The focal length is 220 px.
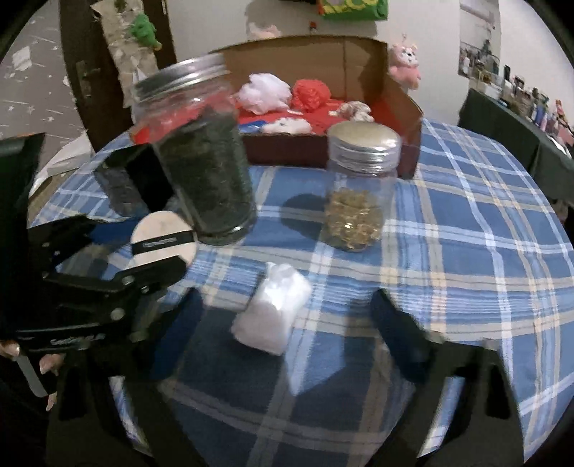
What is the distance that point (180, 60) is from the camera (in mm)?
1069

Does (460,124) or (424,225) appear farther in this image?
(460,124)

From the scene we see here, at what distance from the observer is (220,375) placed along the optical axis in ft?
0.323

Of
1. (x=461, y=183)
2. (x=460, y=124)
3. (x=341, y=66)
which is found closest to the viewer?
(x=461, y=183)

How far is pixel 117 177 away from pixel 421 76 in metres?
1.339

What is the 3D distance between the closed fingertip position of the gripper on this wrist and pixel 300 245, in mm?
38

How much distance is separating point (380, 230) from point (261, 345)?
105 mm

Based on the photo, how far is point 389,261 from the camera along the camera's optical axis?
0.454ft

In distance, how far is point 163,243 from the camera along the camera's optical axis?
0.153 m

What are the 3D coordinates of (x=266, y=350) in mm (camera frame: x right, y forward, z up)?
(-10, 101, -61)

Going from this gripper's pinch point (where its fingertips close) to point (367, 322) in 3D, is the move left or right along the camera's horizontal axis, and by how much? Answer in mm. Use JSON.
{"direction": "right", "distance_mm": 46}

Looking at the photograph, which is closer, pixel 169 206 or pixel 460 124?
pixel 169 206

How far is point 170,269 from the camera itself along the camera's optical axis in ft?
0.430

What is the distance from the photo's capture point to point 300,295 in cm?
11.9

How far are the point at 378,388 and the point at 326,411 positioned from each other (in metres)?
0.029

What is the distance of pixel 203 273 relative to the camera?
147mm

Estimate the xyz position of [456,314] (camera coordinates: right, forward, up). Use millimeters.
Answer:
(110, 103, -55)

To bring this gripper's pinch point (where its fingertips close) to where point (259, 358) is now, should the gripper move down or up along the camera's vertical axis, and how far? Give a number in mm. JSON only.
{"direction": "down", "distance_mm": 33}

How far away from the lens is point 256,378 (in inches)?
3.84

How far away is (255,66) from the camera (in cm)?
35.3

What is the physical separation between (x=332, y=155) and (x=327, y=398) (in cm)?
12.7

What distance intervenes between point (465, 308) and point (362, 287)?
0.255ft

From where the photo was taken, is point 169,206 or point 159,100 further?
point 169,206

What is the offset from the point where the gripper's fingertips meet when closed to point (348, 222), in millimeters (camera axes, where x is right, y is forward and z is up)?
(38, 5, 41)

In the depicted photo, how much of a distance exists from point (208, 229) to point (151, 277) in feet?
0.176

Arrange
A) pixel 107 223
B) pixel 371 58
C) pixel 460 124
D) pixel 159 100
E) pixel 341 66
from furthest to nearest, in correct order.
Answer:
1. pixel 460 124
2. pixel 341 66
3. pixel 371 58
4. pixel 107 223
5. pixel 159 100

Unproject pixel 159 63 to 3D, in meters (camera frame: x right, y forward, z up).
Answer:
(-0.790, 0.932, 1.045)
